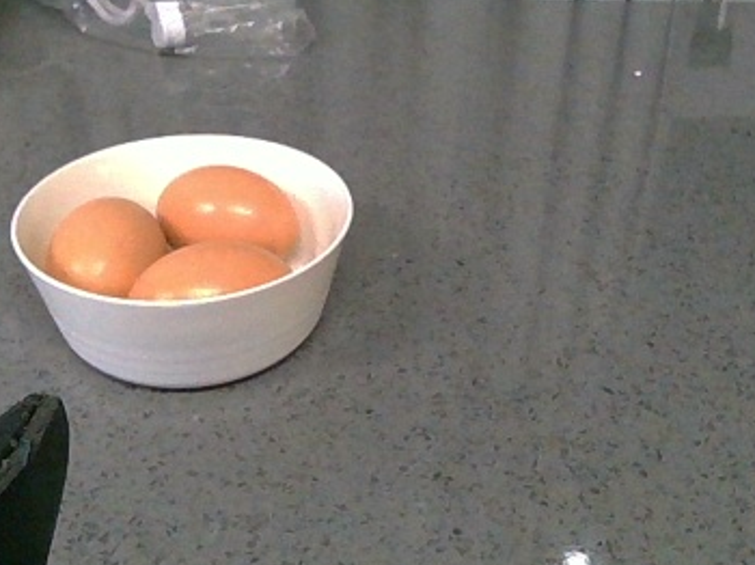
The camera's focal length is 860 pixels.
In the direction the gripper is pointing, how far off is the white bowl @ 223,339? 14 centimeters
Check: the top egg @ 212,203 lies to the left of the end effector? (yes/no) Yes
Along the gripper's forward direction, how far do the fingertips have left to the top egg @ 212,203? 21 centimeters
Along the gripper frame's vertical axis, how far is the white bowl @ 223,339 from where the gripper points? 10 centimeters down
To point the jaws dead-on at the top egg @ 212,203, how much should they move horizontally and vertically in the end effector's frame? 5 centimeters left, then 9 centimeters down
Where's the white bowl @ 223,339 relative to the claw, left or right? Left
